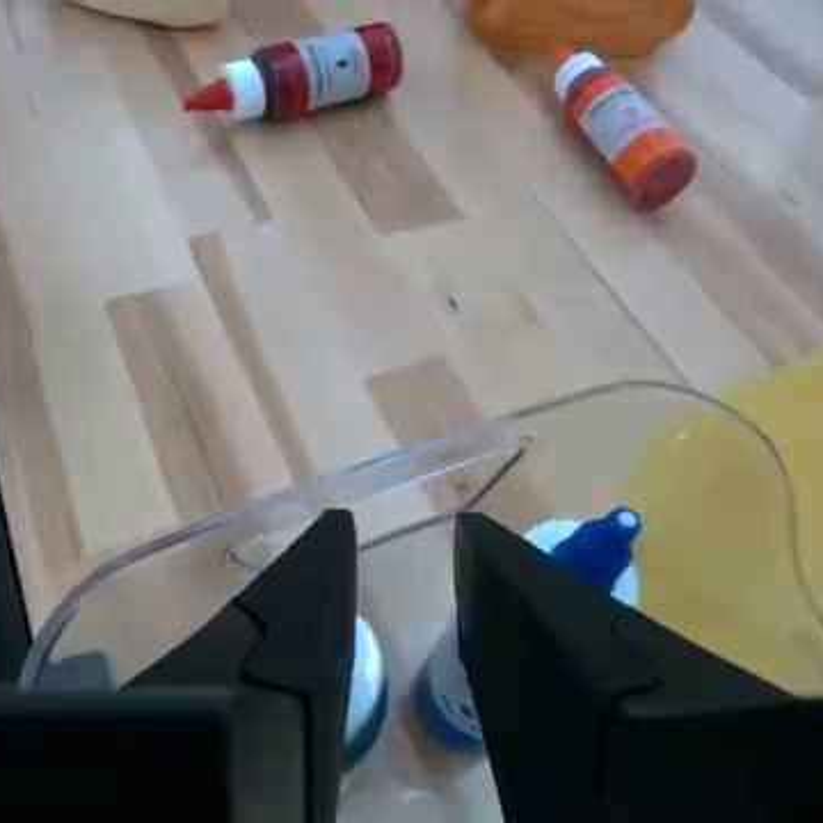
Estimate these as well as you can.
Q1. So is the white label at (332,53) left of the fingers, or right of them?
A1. left

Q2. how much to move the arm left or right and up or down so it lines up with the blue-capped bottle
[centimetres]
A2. right 3.7, down 1.6

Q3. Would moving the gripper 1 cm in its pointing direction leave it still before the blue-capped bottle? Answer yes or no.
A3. yes

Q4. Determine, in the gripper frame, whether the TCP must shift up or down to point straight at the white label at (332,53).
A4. up

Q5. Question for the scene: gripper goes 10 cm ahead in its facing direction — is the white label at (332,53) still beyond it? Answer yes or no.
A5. yes

